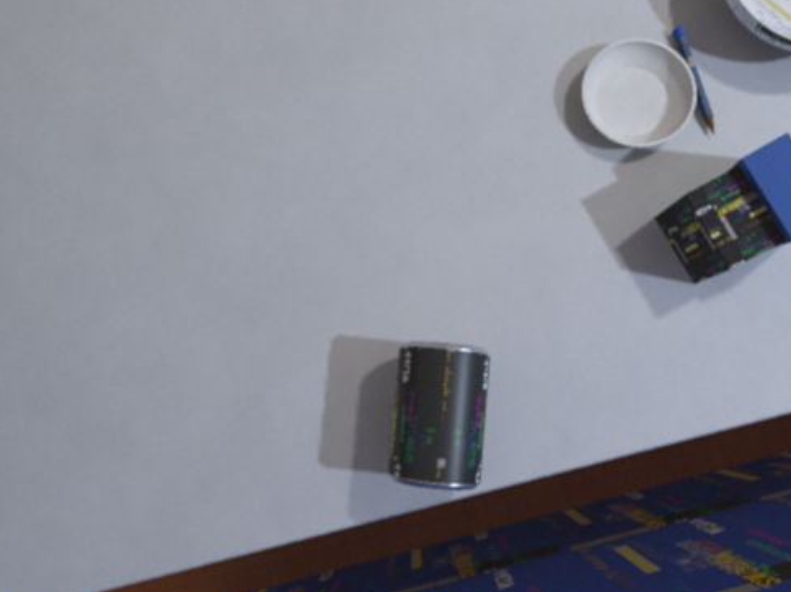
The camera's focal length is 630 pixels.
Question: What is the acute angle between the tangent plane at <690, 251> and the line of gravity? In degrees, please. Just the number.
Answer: 0

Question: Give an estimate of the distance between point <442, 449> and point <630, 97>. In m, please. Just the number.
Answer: 0.36

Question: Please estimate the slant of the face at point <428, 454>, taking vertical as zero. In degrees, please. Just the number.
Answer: 78

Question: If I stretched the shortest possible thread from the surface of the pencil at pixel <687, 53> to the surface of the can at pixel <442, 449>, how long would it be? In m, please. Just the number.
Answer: 0.29

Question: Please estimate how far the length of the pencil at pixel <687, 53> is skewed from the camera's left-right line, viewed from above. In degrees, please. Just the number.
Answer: 74

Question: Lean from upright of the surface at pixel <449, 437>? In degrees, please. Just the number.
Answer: 78

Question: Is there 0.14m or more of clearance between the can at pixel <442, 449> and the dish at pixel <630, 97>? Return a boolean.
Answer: True

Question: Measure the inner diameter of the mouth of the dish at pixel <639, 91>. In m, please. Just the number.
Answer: 0.09

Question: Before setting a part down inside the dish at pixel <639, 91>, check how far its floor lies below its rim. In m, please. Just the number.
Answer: 0.02

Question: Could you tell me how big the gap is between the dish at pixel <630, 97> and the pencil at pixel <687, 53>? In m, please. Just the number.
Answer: 0.01

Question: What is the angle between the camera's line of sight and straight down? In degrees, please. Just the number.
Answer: 9

